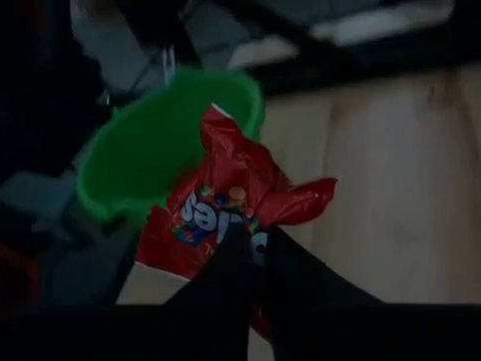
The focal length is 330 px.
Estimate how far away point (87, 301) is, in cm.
35.5
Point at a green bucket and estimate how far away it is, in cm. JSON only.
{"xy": [145, 146], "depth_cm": 32.8}
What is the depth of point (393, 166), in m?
0.317
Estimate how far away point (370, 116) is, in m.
0.372
